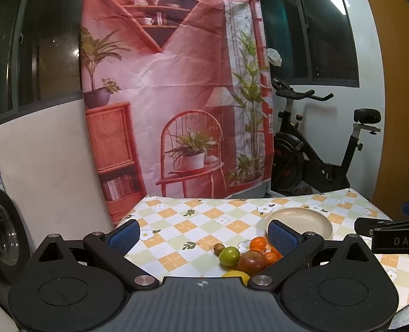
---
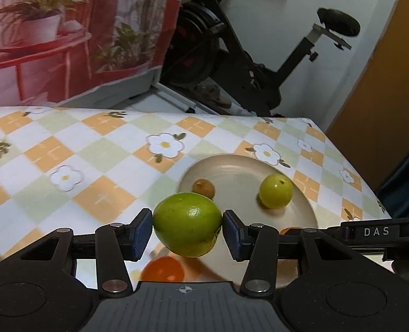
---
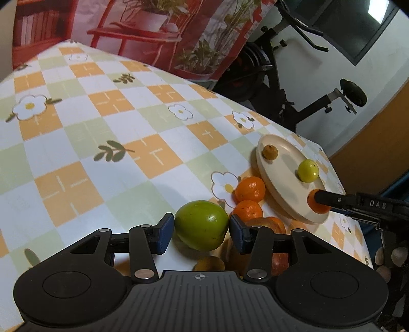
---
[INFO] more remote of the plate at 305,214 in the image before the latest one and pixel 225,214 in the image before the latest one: The plate at 305,214 in the image before the latest one.
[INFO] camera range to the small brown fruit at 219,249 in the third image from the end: 451 millimeters.
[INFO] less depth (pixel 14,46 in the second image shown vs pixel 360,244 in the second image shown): Pixel 360,244 in the second image shown.
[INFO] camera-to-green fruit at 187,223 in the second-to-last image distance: 140 millimeters.
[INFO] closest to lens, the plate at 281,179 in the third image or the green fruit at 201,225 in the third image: The green fruit.
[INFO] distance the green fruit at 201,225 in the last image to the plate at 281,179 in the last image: 234 millimeters.
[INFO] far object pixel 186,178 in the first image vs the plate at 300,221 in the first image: Pixel 186,178 in the first image.
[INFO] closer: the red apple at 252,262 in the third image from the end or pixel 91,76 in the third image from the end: The red apple at 252,262 in the third image from the end.
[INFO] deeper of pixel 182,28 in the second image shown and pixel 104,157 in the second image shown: Pixel 182,28 in the second image shown.
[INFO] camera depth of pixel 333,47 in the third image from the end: 1222 millimeters.
